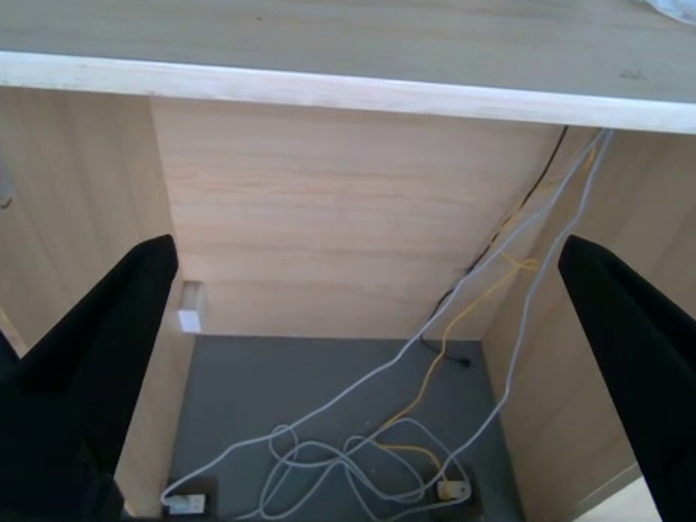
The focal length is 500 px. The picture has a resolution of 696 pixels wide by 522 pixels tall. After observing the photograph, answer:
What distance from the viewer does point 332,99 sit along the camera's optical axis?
0.257m

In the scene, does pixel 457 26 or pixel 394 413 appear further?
pixel 394 413

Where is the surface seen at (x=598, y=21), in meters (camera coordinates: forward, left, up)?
(0.347, -0.168, 0.161)

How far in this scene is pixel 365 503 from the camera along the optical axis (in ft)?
3.327

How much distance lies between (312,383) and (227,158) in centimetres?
56.6

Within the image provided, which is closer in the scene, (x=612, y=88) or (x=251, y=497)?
(x=612, y=88)

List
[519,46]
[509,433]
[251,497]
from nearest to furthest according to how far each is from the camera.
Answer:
[519,46] < [251,497] < [509,433]

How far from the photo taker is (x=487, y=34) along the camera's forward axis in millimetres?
312

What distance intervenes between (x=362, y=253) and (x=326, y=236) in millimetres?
88

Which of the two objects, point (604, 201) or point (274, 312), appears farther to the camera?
point (274, 312)

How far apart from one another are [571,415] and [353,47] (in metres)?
0.829

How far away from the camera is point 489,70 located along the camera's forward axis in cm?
27.5

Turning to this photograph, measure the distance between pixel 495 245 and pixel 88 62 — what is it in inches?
35.53

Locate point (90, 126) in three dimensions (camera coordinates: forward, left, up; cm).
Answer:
(56.4, 29.0, 15.1)

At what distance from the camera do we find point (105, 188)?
61.4 centimetres

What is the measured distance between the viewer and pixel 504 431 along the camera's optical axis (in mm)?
1138

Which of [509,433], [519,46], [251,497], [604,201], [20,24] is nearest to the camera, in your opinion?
[20,24]

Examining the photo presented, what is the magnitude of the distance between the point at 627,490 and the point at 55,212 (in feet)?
2.827

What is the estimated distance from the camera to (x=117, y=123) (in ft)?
2.114

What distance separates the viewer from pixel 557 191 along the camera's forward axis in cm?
91.9

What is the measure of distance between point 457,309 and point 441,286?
0.300 ft

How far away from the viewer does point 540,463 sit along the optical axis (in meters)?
0.985

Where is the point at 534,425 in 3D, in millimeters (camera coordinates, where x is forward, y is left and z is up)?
(1016, -375, -332)
